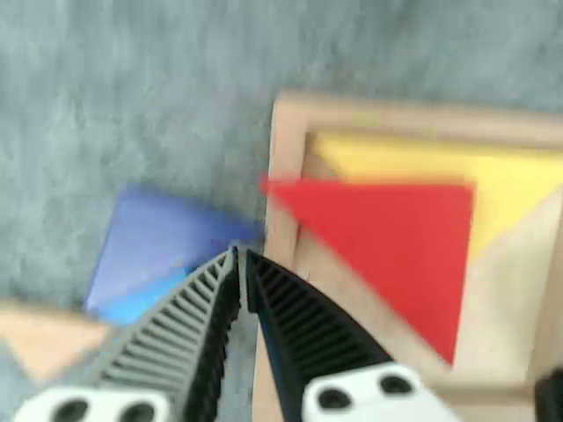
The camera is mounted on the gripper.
<question>what depth is the spot at (275, 213) at</question>
<answer>13.2 centimetres</answer>
<question>How far back from the lens is the spot at (274, 207)?</question>
<answer>13.1 centimetres</answer>
<question>Need depth of the spot at (452, 260) from the camera.</question>
<answer>12.9 centimetres</answer>
<question>Now find how far the spot at (452, 260) is from the spot at (138, 157).</question>
<answer>10.8 centimetres</answer>
<question>What is the distance between the camera and the spot at (525, 177)?</question>
<answer>13.8 centimetres</answer>
<question>The spot at (35, 213) and the spot at (275, 213): distance?</question>
<answer>7.9 centimetres</answer>
<question>How far back from the lens is the spot at (50, 348)?</question>
<answer>13.1 centimetres</answer>
